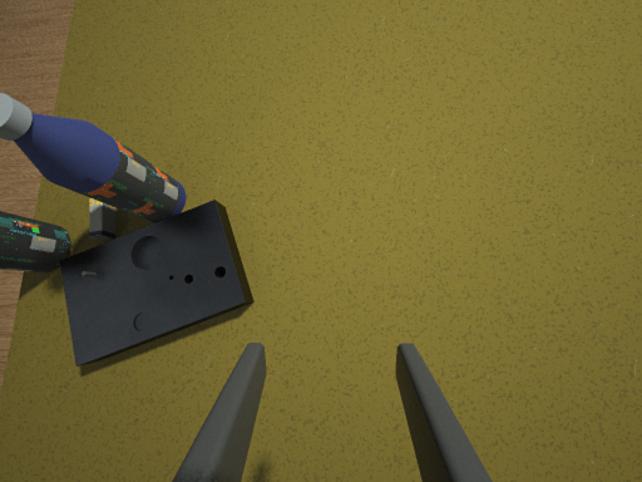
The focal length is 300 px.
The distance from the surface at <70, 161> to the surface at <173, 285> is 6.1 inches.
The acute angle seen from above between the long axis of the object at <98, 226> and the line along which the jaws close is 81 degrees.
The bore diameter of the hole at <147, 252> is 1.6 inches.
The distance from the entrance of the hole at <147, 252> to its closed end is 0.4 inches.
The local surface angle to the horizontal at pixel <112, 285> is 0 degrees.
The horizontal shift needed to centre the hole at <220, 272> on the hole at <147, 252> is 3.8 inches.
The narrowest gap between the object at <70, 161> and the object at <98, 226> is 1.5 inches.
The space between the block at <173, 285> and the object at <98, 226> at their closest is 0.6 inches.
